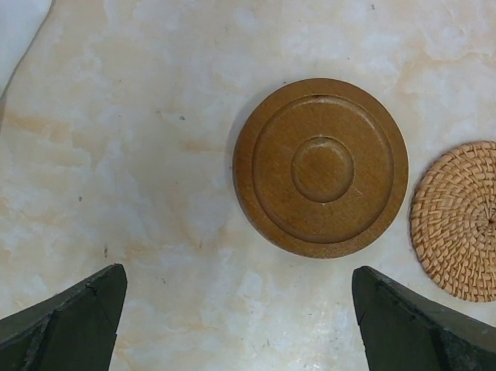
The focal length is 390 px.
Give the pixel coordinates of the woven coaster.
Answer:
(480, 220)
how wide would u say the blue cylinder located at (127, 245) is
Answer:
There isn't a blue cylinder in this view.
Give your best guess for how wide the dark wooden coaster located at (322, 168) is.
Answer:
0.107 m
